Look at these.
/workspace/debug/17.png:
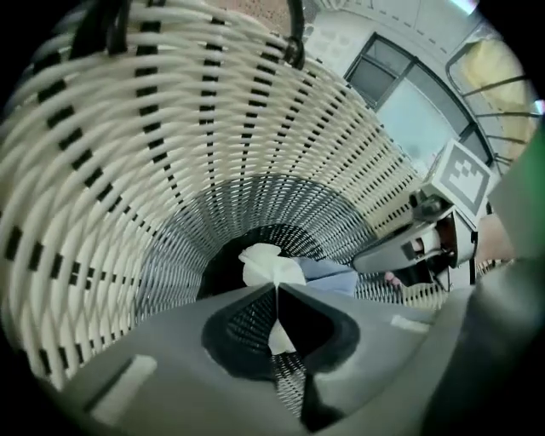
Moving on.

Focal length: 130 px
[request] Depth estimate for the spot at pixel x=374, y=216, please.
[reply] 21 cm.
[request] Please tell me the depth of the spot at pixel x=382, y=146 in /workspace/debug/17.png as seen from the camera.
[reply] 15 cm.
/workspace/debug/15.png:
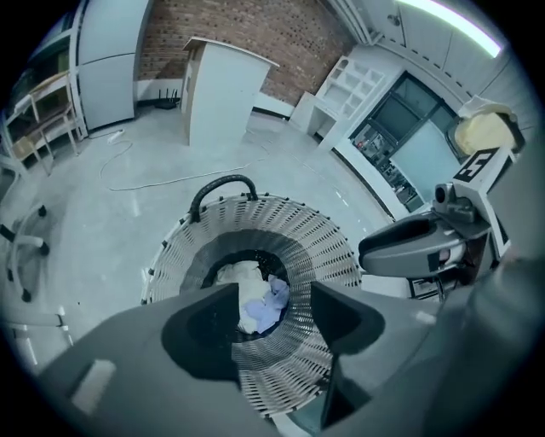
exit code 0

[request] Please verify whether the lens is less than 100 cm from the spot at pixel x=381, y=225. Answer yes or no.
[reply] No.
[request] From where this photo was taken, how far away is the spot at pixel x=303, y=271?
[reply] 42 cm.
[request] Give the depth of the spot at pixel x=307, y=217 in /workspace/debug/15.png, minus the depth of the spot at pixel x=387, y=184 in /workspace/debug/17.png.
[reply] 15 cm.
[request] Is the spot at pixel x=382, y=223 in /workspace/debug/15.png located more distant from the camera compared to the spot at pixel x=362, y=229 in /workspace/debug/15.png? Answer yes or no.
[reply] Yes.
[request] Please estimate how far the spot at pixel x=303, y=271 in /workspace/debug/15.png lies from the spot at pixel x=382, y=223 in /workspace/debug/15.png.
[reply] 203 cm.
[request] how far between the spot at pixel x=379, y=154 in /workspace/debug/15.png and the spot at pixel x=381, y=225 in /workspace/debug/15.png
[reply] 168 cm.
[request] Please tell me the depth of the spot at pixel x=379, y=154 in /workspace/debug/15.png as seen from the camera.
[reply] 210 cm.
